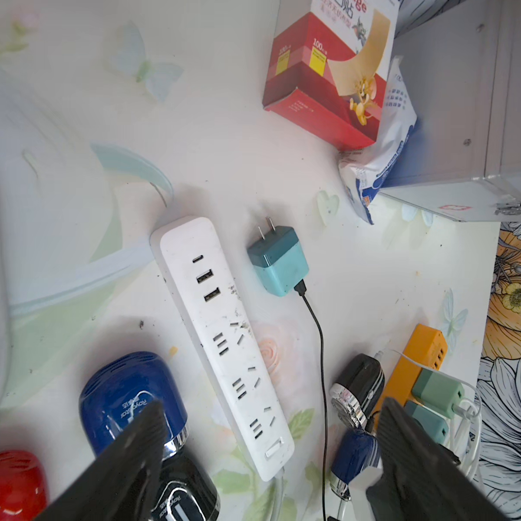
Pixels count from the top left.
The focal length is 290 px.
**In this image, is the power strip seen at (186, 246) less than 80 mm from the tips of the fingers? Reply YES or NO.**
NO

**How far apart are the jaw tips and the teal charger seen at (276, 255)?**
The separation between the fingertips and the teal charger seen at (276, 255) measures 152 mm.

**In which direction and by how much should the end effector translate sideways to align with the bandage box seen at (334, 37)?**
The TCP must translate sideways to align with the bandage box seen at (334, 37), by 48 mm to the right.

**What forward advance puts the fingertips level with the bandage box seen at (334, 37)?**
Ignoring sideways offset, the bandage box seen at (334, 37) is ahead of the fingertips along the tool axis by 221 mm.

**In the eye-in-hand camera, how far vertically is the bandage box seen at (334, 37) from the gripper's approach line?**
In the wrist view, the vertical jog that puts the tool tip in line with the bandage box seen at (334, 37) is 127 mm up.

